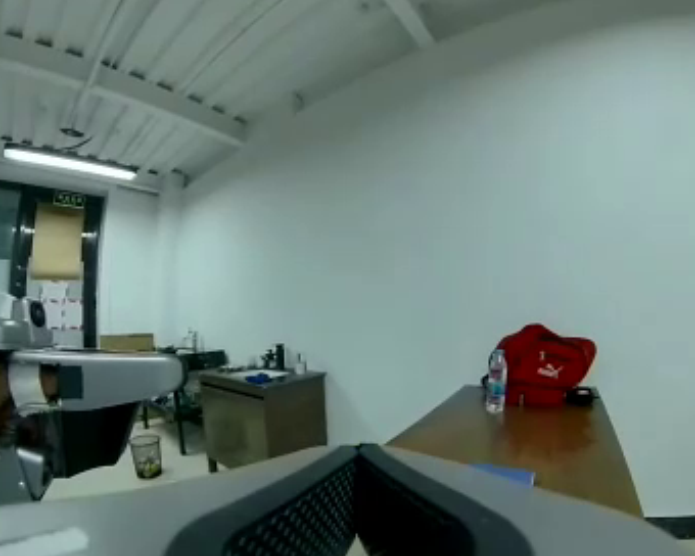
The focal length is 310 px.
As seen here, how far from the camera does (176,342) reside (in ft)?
10.336

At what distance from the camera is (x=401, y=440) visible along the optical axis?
2.601 feet

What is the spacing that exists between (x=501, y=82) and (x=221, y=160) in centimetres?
259.1

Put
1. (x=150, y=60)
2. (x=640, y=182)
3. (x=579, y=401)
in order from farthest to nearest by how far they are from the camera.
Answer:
(x=150, y=60) → (x=640, y=182) → (x=579, y=401)

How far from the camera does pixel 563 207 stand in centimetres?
116.1

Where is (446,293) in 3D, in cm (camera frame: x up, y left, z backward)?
(-7.2, -48.4, -146.3)

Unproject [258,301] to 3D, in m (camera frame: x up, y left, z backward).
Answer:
(-0.177, 0.687, -2.339)

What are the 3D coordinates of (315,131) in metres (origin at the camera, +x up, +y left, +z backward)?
(1.058, 0.233, -2.141)

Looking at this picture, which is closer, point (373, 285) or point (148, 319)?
point (373, 285)

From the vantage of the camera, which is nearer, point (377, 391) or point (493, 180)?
point (493, 180)

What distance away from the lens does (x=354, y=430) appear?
5.635 feet

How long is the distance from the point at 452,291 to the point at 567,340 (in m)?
0.571

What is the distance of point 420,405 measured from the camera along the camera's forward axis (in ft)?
4.873

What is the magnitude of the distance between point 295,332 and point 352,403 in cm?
63.2

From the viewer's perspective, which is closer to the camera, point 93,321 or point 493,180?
point 493,180

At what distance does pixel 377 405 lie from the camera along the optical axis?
1.640m

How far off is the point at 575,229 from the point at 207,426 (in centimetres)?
245.4

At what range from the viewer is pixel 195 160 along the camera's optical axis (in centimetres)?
323.6

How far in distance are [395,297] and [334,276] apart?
1.458ft

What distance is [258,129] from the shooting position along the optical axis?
2.607 m

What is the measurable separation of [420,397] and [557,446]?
0.915 meters

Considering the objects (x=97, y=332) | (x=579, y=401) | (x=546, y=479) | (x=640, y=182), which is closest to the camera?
(x=546, y=479)

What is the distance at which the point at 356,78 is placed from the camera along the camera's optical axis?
1975 millimetres
